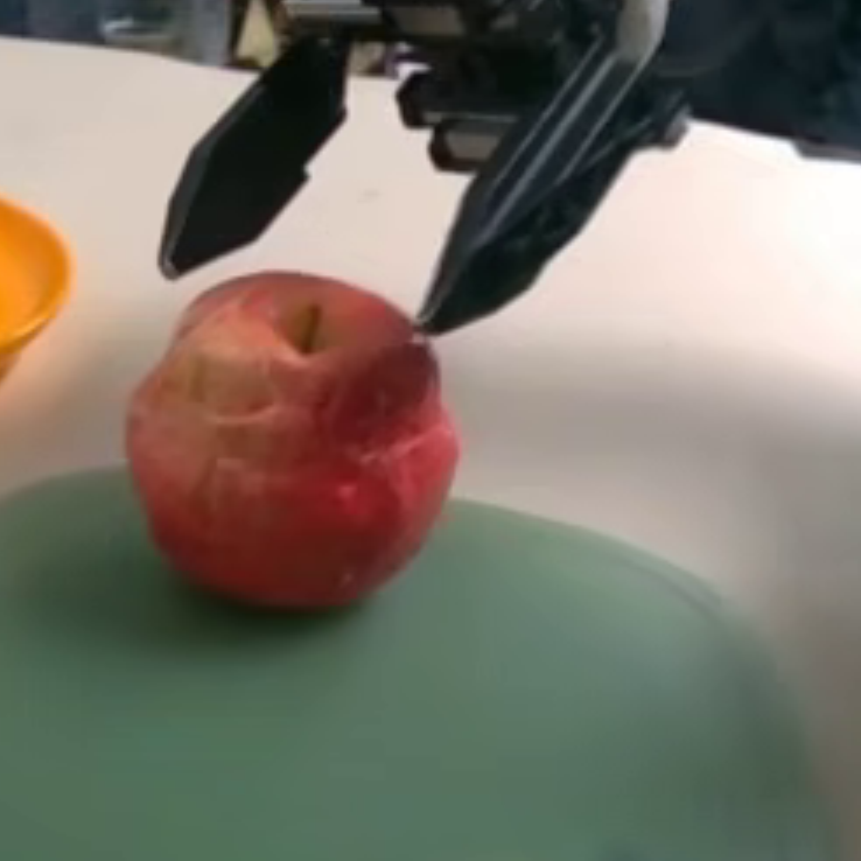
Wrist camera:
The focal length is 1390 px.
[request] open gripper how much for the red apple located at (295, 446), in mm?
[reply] 74 mm.
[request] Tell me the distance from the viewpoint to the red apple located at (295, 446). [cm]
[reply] 29.3 cm.
